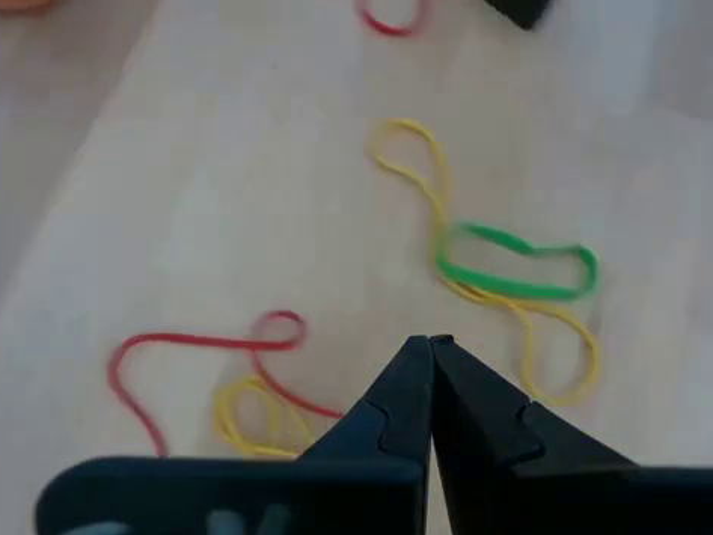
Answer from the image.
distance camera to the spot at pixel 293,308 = 20.4cm
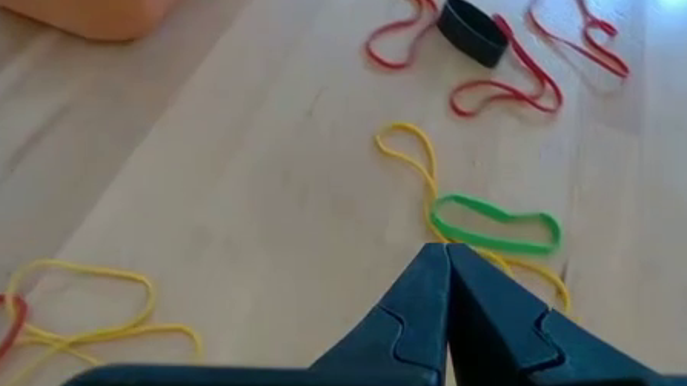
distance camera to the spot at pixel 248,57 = 31.4cm
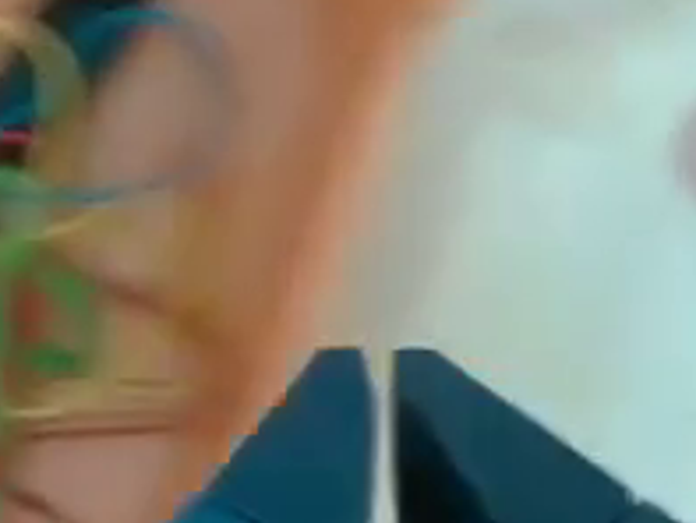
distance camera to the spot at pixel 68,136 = 24.4cm
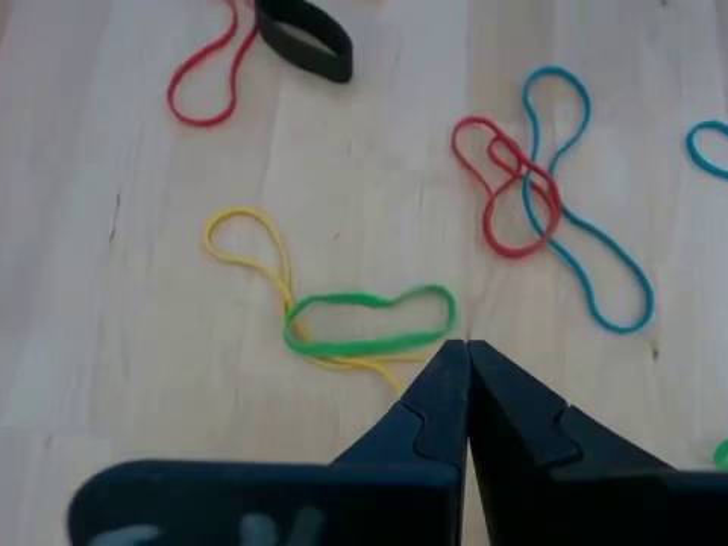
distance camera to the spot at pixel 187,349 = 21.7cm
